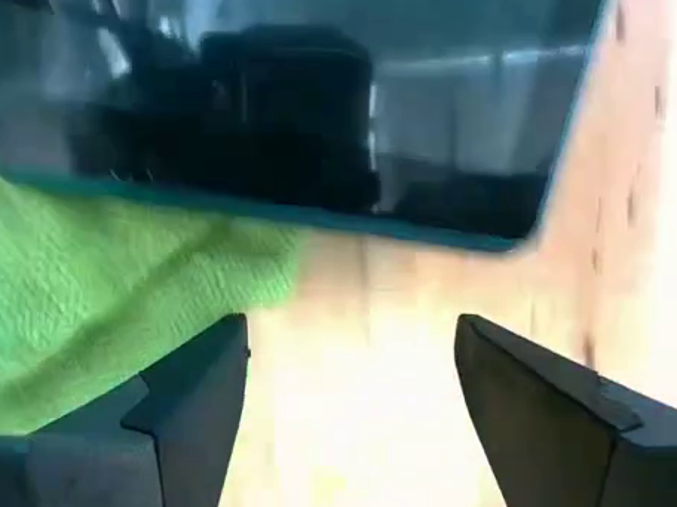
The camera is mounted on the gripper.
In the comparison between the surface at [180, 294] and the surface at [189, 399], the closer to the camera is the surface at [189, 399].
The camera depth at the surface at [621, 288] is 5.2 in.
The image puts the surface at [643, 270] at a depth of 5.1 in.
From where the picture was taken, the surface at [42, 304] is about 4.6 in away.
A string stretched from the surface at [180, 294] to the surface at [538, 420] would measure 3.3 in.
